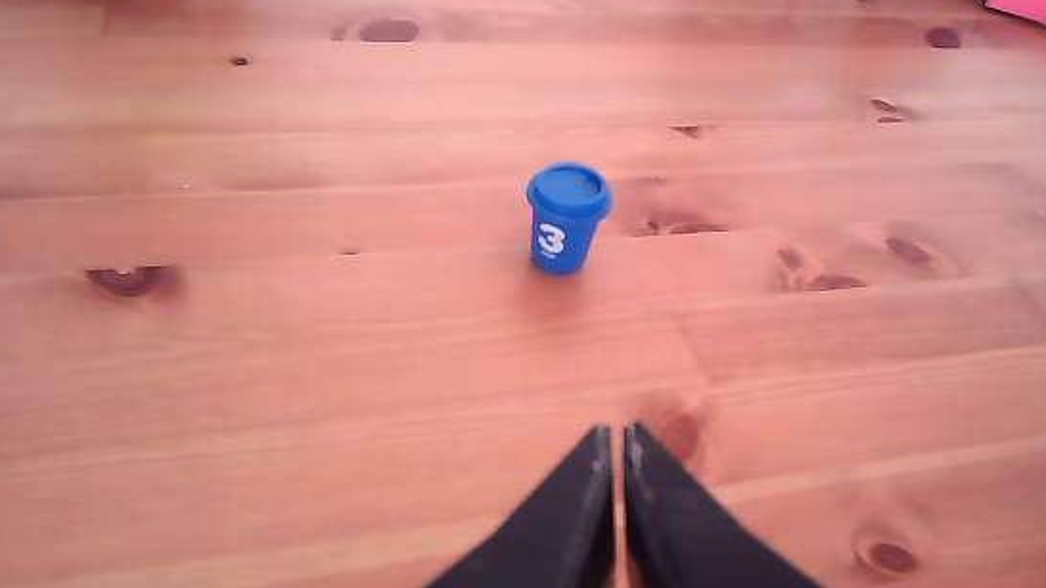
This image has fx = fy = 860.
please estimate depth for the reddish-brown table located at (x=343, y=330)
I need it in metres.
0.316 metres

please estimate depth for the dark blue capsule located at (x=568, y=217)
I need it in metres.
0.324 metres

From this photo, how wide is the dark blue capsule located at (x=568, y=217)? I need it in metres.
0.027 metres

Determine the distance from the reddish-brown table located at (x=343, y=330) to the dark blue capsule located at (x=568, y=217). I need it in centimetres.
9.2 centimetres

